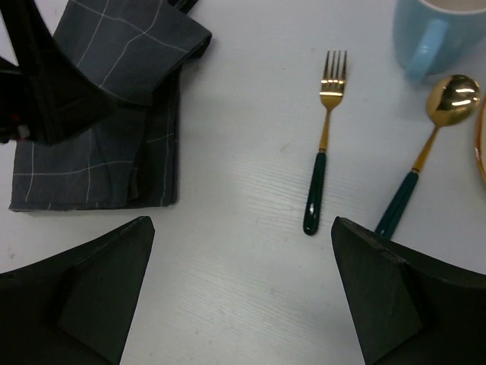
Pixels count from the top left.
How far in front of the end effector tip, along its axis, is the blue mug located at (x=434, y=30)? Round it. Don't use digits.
fourteen centimetres

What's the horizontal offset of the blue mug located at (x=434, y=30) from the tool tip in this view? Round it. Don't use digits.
fourteen centimetres to the right

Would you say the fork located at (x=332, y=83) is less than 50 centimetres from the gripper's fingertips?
yes

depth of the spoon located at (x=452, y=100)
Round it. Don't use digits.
twenty-six centimetres

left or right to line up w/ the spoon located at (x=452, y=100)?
right

